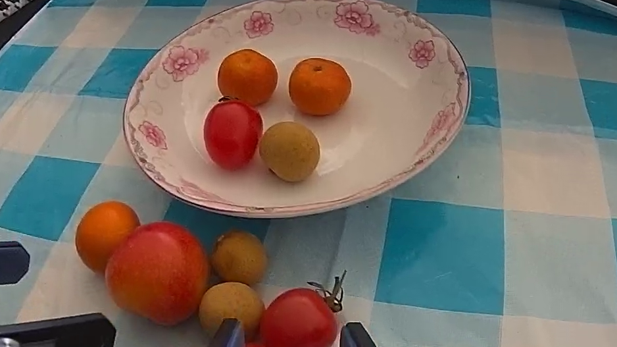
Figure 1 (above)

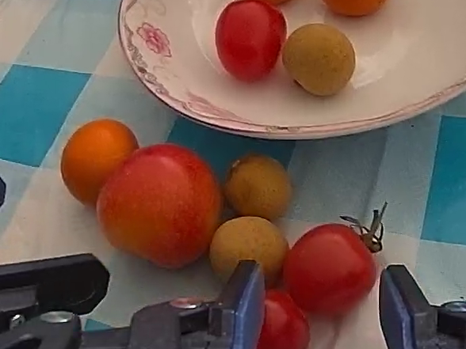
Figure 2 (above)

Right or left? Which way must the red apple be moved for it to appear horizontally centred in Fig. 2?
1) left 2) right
2) right
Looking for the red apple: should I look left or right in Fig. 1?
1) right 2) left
2) left
